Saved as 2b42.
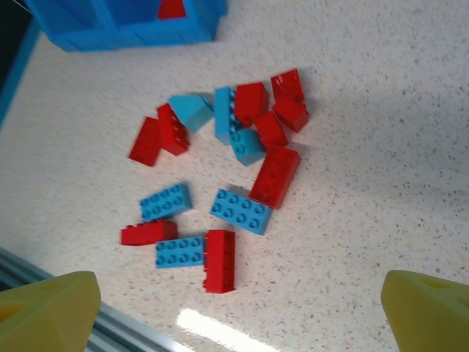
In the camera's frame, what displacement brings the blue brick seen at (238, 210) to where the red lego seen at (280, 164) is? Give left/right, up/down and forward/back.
right 45 mm, up 50 mm, back 9 mm
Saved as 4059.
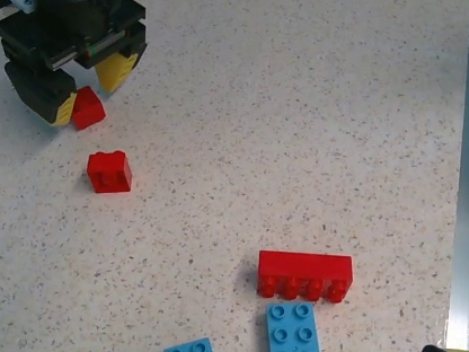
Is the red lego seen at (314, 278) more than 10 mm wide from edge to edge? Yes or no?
yes
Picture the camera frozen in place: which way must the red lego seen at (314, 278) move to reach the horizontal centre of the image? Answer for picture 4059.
left
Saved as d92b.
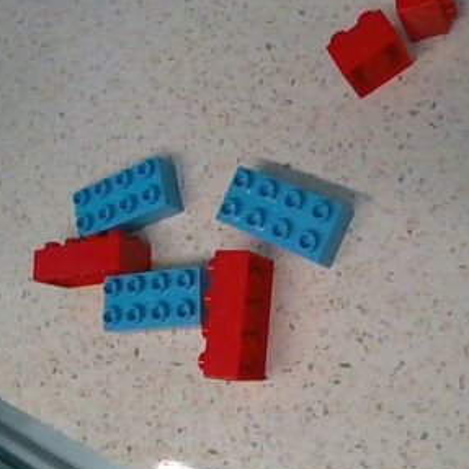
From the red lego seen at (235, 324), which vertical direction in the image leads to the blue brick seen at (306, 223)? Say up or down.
up
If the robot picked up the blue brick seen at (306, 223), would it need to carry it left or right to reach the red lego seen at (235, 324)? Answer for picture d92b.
left
